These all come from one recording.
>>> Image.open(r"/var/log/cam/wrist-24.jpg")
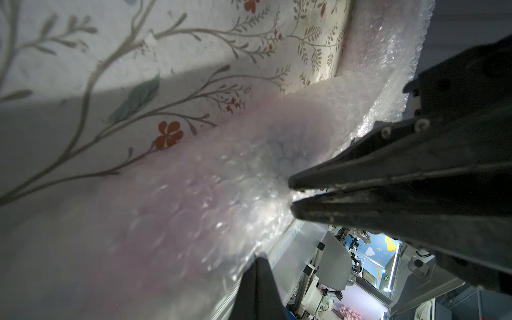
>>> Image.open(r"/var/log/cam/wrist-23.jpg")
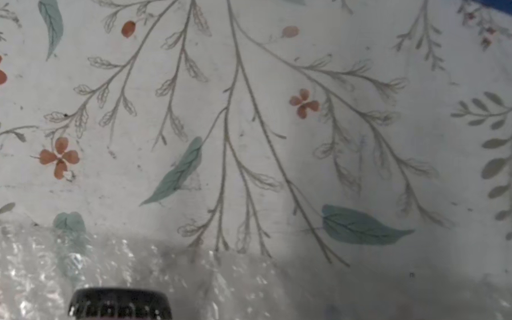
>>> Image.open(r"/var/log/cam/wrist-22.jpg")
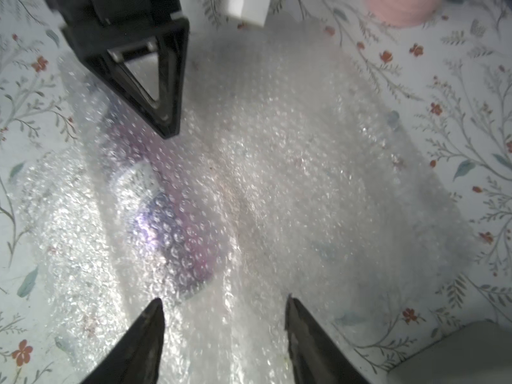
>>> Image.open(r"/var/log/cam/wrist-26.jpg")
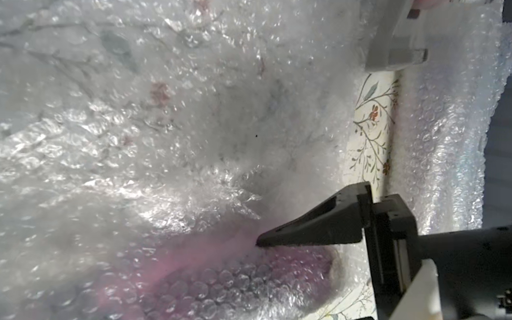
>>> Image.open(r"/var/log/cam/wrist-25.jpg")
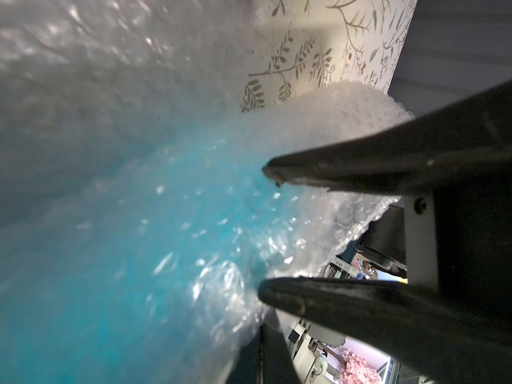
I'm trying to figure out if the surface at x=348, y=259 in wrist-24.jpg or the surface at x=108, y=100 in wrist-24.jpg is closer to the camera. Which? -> The surface at x=108, y=100 in wrist-24.jpg.
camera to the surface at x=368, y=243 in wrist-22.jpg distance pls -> 23.8 cm.
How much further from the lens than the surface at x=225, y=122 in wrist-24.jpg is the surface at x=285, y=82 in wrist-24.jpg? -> 3.9 cm.
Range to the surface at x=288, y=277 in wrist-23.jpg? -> 14.6 cm.
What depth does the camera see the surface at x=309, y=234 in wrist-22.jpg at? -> 23.1 cm.
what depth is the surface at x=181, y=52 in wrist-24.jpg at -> 8.5 cm.
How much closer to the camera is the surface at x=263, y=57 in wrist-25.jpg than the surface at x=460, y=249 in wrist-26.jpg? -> 5.1 cm.
